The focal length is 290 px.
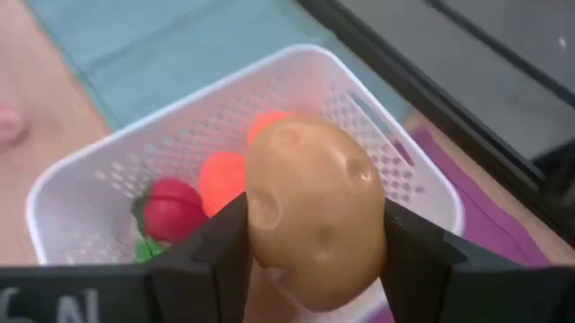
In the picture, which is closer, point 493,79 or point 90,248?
point 90,248

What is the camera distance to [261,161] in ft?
0.276

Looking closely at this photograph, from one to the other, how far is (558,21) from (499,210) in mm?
261

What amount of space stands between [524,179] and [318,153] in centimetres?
24.5

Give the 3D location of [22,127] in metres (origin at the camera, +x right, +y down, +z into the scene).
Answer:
(-0.233, -0.028, 0.256)

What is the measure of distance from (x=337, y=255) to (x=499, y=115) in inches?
11.39

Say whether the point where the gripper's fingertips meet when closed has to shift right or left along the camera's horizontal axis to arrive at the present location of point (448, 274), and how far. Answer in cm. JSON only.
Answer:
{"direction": "right", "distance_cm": 2.1}

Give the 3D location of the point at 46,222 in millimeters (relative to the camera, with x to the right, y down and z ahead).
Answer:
(-124, 33, 150)

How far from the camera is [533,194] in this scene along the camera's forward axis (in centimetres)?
23.6

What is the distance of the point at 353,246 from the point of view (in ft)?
0.258

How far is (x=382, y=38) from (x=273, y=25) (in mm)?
115

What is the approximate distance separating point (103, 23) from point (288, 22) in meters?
0.198

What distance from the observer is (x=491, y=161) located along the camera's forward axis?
25.2 cm

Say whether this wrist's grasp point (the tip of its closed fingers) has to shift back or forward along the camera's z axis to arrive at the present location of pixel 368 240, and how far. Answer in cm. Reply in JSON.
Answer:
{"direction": "back", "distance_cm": 2.9}

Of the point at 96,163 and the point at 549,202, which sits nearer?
the point at 96,163

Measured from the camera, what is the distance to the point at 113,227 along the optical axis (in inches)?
7.74

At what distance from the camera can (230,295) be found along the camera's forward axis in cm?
6.7

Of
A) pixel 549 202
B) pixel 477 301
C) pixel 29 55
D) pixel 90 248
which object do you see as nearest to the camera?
pixel 477 301

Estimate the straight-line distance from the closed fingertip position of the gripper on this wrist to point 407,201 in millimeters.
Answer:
113

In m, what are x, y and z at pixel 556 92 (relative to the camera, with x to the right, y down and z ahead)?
(0.273, -0.068, 0.293)

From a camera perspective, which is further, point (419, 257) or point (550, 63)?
point (550, 63)

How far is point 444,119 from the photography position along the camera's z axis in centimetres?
26.7

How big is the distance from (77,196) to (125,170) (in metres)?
0.029

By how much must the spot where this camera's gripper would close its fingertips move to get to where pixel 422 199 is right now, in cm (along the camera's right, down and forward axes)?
(7.5, 0.6, 7.3)

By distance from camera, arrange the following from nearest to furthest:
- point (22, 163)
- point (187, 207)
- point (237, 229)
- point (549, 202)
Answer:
point (237, 229), point (187, 207), point (549, 202), point (22, 163)

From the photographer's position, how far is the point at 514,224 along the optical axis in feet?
0.778

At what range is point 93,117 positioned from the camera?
270mm
